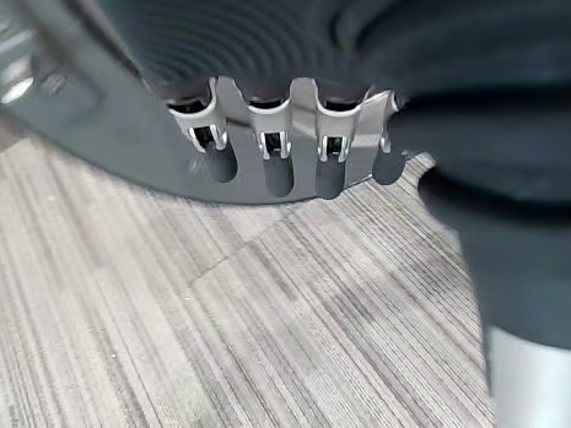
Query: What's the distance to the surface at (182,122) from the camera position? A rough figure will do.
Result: 21 cm.
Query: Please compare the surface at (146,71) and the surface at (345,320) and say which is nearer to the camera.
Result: The surface at (146,71).
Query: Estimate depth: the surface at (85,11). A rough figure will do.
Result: 22 cm.
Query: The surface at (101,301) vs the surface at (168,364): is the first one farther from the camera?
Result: Yes.
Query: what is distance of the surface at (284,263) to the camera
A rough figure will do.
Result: 65 cm.
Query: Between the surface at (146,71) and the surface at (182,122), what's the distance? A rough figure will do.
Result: 11 cm.
